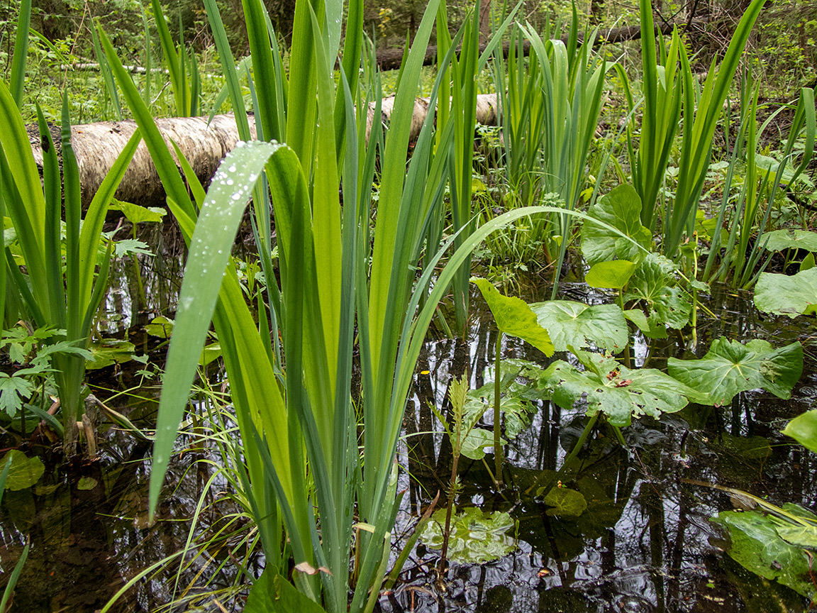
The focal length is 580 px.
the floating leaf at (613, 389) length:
21.1cm
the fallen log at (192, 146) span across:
18.6cm
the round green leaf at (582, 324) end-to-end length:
16.9cm
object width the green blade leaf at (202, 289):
2.1cm
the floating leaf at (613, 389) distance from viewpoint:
79.8cm
